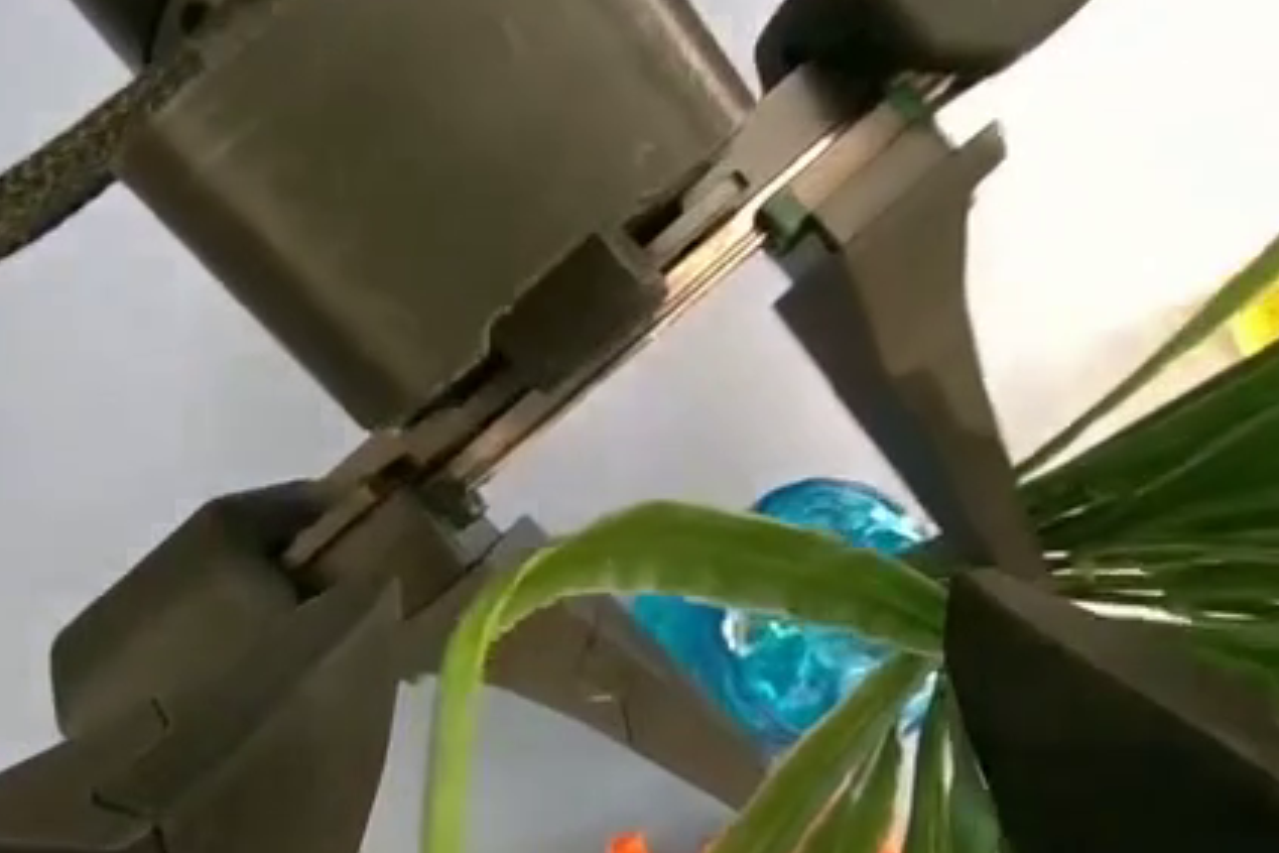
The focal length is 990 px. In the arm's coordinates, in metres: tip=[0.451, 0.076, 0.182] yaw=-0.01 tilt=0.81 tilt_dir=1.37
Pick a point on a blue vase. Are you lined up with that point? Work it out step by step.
Blue vase: at (775, 663)
Spot straight below the gripper: (515, 792)
Gap right in the picture: about 0.051 m
Gap up in the picture: about 0.023 m
Picture right, in the arm's axes = (cos(yaw), sin(yaw)) = (cos(-0.01), sin(-0.01)) = (1.000, -0.010)
Picture up, in the arm's axes = (-sin(yaw), cos(yaw)) = (0.010, 1.000)
Move = gap right * picture right + gap up * picture up = 0.051 * (1.000, -0.010) + 0.023 * (0.010, 1.000) = (0.051, 0.022) m
New position = tip + move = (0.451, 0.076) + (0.051, 0.022) = (0.502, 0.098) m
Length of the move = sqrt(0.051^2 + 0.022^2) = 0.056 m
Lined up (within 0.02 m)? 0.056 >= 0.02, so no
